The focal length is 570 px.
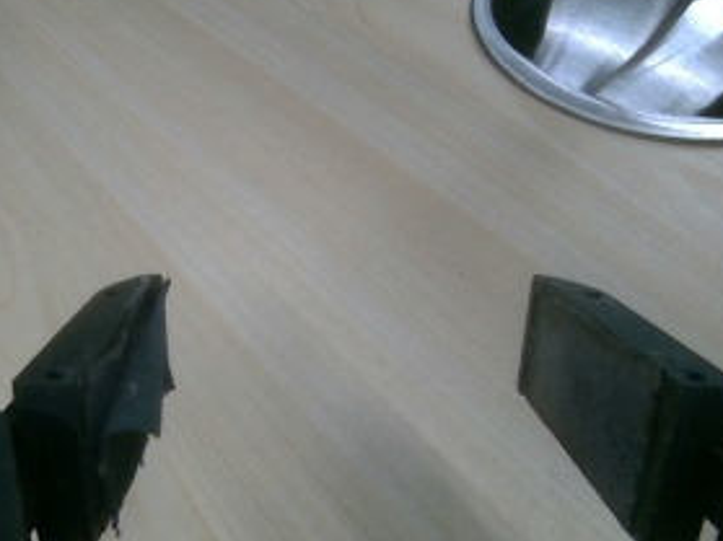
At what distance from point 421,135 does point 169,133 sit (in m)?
0.094

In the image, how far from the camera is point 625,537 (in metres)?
0.137

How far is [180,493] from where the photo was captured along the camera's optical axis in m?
0.137

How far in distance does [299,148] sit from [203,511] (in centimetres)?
12.6

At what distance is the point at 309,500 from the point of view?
5.42 inches

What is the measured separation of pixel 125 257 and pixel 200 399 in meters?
0.057

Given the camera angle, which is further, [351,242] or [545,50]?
[545,50]

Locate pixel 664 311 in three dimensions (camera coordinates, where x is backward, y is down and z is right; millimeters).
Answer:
(-170, 12, 85)

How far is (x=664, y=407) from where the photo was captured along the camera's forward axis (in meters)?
0.072

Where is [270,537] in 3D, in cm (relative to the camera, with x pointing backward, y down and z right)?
(-13.3, 6.4, -2.2)

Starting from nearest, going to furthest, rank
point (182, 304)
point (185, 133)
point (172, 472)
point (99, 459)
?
point (99, 459)
point (172, 472)
point (182, 304)
point (185, 133)

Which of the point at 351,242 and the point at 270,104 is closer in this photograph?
the point at 351,242

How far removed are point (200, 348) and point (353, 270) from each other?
52 mm

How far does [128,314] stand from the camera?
7.9cm

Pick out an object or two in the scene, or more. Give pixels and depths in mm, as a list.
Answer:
- base dish [656,130]: 206 mm

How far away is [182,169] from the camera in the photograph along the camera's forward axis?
7.77 inches

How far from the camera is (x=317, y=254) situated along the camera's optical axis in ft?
0.584

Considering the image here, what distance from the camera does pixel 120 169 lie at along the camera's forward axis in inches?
7.76
